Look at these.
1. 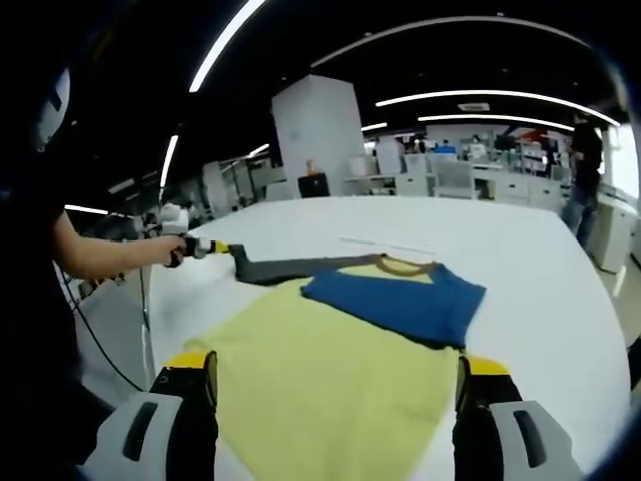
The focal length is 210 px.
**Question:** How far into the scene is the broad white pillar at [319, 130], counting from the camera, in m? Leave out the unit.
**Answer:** 2.712

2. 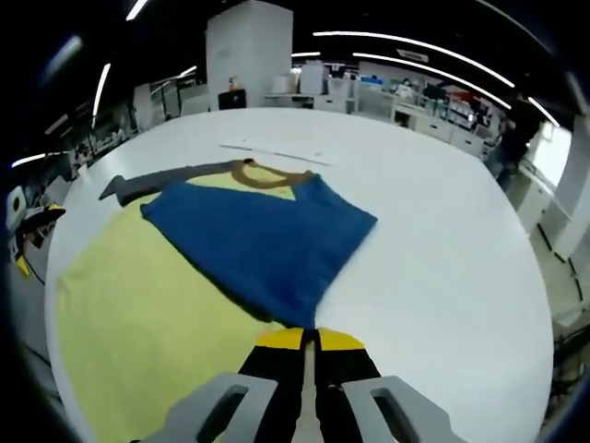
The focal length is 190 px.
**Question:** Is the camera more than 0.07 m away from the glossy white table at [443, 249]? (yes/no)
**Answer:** yes

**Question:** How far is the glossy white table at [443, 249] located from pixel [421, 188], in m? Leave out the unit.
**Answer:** 0.136

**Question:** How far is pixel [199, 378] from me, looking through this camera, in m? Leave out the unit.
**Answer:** 0.091

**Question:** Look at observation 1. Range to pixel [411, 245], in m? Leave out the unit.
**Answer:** 0.494

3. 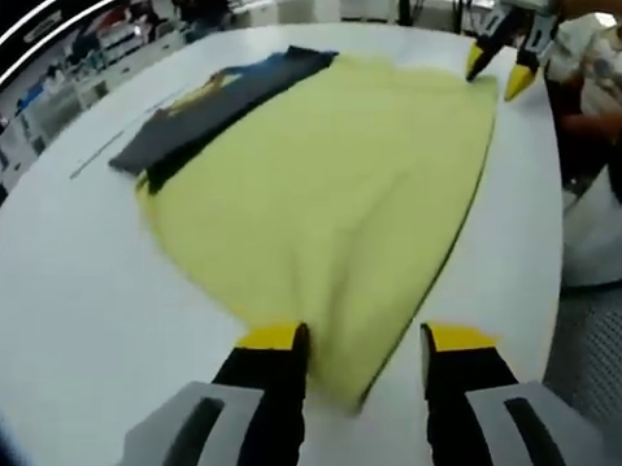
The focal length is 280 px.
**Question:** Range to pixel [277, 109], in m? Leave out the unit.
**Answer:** 0.273

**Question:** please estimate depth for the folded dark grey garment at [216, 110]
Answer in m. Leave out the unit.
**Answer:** 0.295

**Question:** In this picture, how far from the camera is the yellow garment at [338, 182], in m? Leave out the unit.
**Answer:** 0.186

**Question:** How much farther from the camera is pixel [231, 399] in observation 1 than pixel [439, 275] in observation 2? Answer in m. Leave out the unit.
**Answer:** 0.042

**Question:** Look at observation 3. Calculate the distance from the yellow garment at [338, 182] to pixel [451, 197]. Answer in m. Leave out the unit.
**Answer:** 0.077

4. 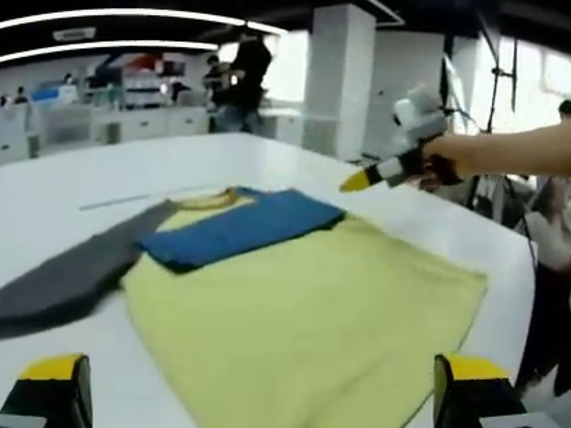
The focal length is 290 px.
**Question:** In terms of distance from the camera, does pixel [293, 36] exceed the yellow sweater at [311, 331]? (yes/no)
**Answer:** yes

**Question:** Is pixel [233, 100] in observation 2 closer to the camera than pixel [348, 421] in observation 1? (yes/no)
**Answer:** no

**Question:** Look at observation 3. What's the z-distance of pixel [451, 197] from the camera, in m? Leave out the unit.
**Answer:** 0.161

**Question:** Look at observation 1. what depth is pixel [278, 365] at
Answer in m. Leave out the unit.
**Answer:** 0.243

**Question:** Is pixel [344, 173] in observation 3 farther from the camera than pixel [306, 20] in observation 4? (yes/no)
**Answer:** no

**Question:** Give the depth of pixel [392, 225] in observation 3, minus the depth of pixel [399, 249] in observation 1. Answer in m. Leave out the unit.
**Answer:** -0.338

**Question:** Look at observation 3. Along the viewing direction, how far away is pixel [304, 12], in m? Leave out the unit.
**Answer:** 3.070

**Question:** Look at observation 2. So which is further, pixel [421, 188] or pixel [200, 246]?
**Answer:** pixel [421, 188]

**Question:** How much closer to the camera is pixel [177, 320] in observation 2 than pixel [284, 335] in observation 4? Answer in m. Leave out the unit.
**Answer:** 0.101

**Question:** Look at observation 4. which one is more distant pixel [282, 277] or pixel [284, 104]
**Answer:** pixel [284, 104]

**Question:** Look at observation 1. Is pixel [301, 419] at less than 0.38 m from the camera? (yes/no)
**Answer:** yes

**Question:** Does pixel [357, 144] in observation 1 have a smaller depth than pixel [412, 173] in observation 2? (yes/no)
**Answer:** no

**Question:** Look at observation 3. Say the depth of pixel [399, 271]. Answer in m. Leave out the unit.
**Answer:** 0.138

